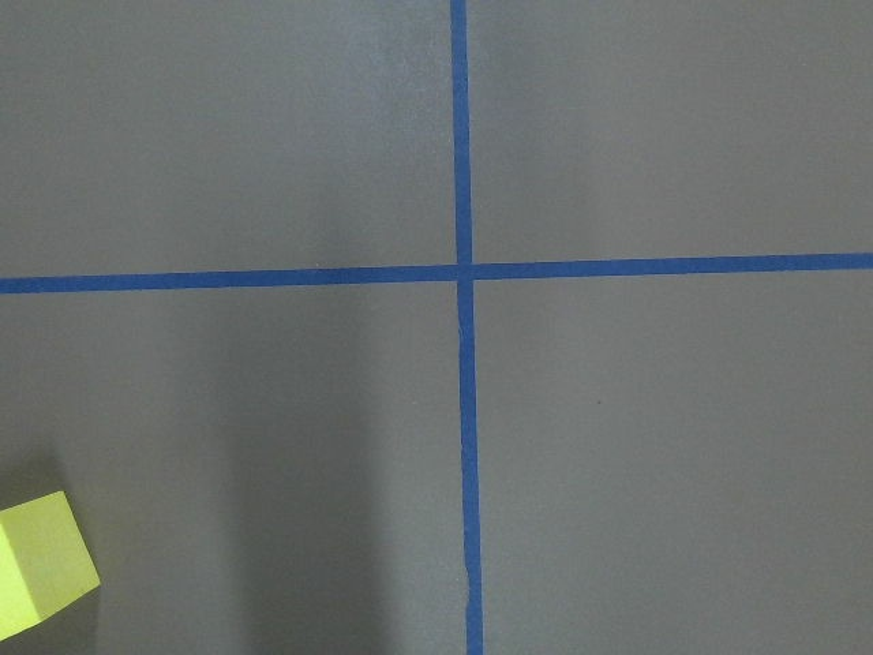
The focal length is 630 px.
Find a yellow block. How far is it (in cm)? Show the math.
Pixel: (47, 566)
Edges: (9, 509), (51, 613)
Apparent span = √((51 − 9)² + (613 − 509)²) = 112 px
True span ≈ 6.0 cm
Distance = focal length × true span / apparent span = 630 × 6.0 / 112 = 33.8 cm
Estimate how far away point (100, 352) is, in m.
0.396
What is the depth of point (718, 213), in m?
0.399
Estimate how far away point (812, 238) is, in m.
0.398
